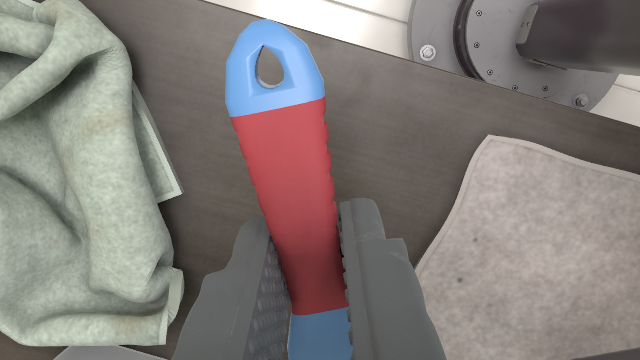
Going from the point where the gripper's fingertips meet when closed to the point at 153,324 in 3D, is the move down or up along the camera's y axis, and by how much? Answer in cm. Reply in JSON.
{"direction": "down", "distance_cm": 4.3}

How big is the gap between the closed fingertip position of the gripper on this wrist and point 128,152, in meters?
0.107

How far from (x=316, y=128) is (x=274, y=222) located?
0.091 feet

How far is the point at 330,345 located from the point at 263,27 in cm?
9.4

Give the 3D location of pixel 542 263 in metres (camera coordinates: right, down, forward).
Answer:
(0.110, 0.041, 0.289)

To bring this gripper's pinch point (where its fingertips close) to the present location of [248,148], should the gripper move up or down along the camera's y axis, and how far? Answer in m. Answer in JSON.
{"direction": "up", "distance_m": 0.028}

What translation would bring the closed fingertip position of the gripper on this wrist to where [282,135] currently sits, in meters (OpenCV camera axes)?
(-0.008, -0.032, -0.032)

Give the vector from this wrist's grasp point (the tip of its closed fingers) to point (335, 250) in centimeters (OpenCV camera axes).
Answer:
(0.6, 0.0, -2.3)

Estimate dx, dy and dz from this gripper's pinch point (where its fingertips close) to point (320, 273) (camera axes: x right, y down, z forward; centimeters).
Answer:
(0.2, 0.6, -2.0)

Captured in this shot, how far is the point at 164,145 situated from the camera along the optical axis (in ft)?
0.919

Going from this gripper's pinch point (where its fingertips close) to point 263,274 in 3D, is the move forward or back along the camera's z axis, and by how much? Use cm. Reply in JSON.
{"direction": "back", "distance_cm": 4.1}

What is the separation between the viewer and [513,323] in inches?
11.69

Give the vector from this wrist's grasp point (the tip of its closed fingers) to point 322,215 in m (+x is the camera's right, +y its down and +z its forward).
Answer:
(0.002, -0.010, -0.029)

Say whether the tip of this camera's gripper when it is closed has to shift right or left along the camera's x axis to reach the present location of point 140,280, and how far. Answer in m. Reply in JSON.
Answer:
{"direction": "left", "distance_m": 0.078}

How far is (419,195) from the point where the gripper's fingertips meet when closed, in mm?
112

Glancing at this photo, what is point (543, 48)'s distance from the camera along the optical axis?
0.775m

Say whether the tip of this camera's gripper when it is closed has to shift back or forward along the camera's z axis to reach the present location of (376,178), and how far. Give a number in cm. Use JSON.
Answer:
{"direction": "forward", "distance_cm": 9.8}

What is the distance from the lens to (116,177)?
246 millimetres

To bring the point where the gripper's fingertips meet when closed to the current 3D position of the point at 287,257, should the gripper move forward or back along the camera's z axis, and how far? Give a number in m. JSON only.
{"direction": "back", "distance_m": 0.024}

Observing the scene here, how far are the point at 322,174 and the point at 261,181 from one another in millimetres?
16
